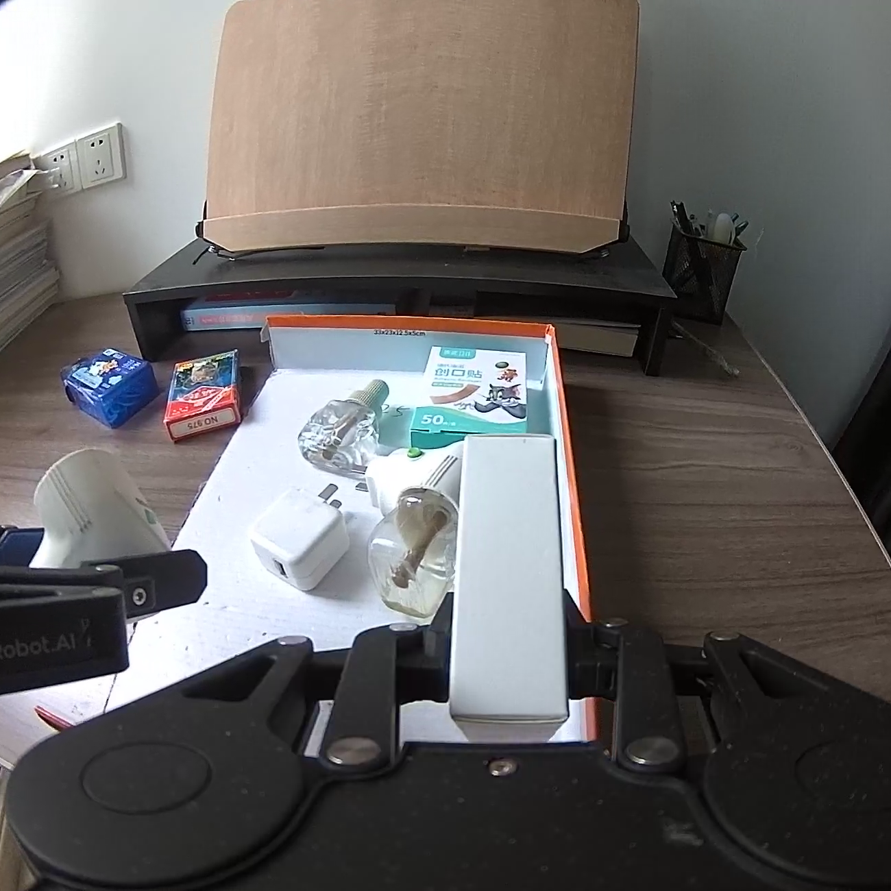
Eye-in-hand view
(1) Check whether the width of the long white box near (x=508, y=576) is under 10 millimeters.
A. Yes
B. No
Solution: B.
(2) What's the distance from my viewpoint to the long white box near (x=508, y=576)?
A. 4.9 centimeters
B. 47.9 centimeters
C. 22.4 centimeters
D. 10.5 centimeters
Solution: D.
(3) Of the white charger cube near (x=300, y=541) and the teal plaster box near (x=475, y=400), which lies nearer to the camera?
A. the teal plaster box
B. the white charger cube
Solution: B.
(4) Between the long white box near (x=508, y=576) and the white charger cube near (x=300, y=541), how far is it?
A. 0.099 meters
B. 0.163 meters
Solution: B.
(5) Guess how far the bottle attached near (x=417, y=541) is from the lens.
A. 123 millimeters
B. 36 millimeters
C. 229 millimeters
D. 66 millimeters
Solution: C.
